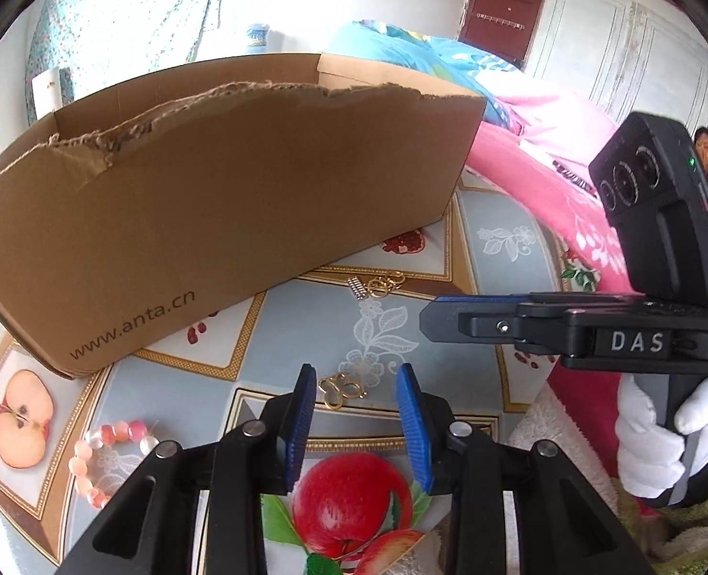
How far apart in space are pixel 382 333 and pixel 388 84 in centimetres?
12.8

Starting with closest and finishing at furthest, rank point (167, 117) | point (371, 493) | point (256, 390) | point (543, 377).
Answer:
1. point (167, 117)
2. point (371, 493)
3. point (256, 390)
4. point (543, 377)

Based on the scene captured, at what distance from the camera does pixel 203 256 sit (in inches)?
4.69

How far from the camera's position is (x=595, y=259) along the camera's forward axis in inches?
9.47

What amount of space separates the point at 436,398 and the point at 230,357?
0.099 metres

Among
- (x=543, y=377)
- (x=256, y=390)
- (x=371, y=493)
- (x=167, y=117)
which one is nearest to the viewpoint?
(x=167, y=117)

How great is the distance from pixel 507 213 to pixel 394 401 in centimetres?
21.2

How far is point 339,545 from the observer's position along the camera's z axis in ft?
0.276

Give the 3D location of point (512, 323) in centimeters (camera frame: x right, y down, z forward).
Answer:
(6.4, 1.4, 10.6)

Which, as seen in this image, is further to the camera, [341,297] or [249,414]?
[341,297]

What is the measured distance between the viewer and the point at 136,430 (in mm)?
94

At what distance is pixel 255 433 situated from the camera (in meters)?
0.072

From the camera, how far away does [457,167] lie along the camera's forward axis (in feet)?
0.658

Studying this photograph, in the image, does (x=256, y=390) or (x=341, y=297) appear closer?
(x=256, y=390)

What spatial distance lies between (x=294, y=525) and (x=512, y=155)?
0.465 m

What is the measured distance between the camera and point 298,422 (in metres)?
0.081

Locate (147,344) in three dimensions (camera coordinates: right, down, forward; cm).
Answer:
(-11.0, 2.9, 12.6)

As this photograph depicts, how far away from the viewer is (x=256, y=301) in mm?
160

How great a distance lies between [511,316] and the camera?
0.107 m

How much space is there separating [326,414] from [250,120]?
126mm

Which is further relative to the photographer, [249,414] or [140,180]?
[249,414]

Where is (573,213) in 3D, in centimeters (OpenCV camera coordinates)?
(26.4, -9.3, 27.5)

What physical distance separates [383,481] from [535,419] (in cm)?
9.8
